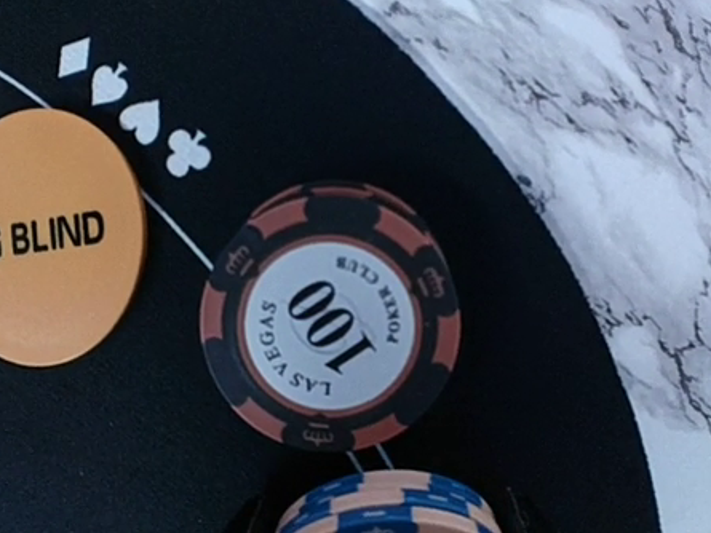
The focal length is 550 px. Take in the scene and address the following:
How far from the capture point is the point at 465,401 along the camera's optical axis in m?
0.097

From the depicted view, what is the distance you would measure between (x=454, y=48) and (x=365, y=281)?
49 mm

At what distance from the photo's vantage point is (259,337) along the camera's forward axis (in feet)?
0.270

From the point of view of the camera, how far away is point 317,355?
8.3 cm

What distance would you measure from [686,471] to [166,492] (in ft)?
0.355

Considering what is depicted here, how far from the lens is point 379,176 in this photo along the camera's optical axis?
0.095 metres

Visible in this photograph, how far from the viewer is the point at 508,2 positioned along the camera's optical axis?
0.098 meters

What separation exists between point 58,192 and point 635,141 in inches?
4.40

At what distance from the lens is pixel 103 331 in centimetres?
9.2

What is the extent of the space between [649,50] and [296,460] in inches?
4.27

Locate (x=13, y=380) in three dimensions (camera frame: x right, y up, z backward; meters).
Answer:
(-0.068, -0.023, -0.094)

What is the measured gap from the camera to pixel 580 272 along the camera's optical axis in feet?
0.324

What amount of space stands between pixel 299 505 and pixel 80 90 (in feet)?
0.277

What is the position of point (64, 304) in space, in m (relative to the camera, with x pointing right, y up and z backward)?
(-0.053, -0.007, -0.091)

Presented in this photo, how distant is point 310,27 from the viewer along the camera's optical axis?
0.095 meters

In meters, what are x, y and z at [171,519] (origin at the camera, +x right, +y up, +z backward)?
(-0.036, -0.049, -0.095)

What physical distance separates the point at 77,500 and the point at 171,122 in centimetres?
7.7

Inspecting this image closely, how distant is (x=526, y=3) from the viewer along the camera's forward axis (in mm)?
98
